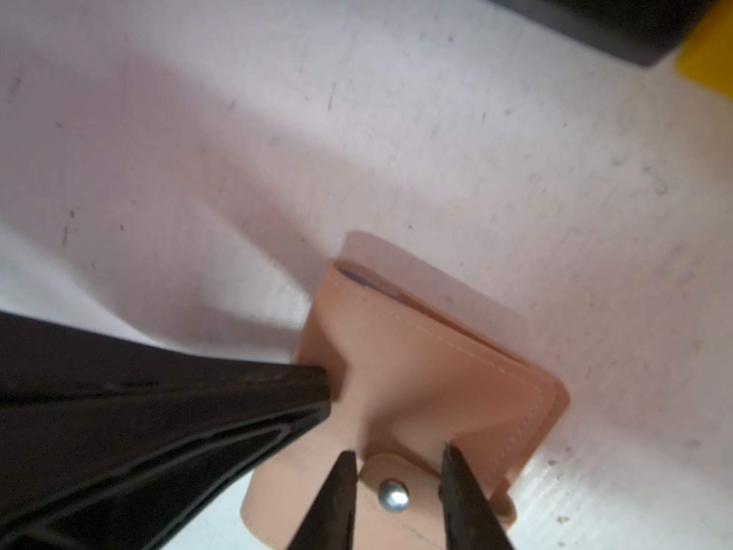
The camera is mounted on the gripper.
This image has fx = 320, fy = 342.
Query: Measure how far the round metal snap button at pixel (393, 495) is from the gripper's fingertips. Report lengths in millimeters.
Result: Approx. 10 mm.
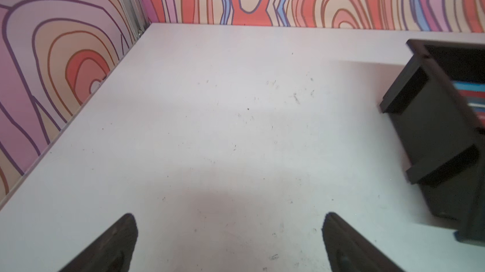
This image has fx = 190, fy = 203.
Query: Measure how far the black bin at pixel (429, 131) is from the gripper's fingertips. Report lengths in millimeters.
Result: Approx. 210 mm.
